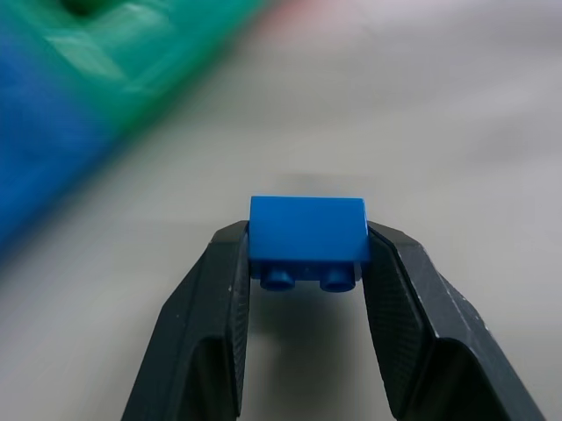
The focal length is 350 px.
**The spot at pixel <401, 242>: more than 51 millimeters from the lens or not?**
yes

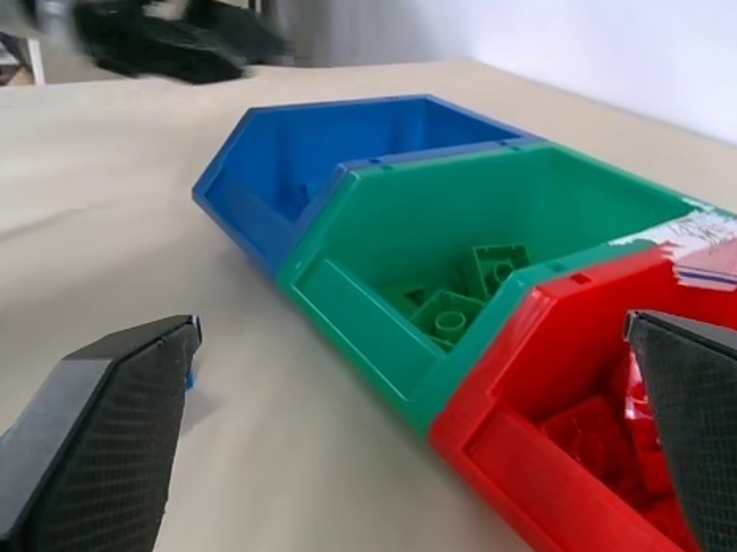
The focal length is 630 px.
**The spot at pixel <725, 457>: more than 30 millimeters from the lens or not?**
yes

